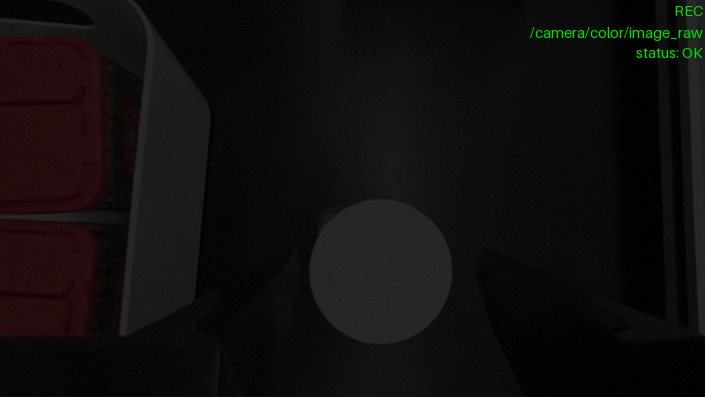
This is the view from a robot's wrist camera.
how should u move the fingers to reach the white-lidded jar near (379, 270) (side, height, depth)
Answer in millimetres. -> left 3, then down 6, then forward 4
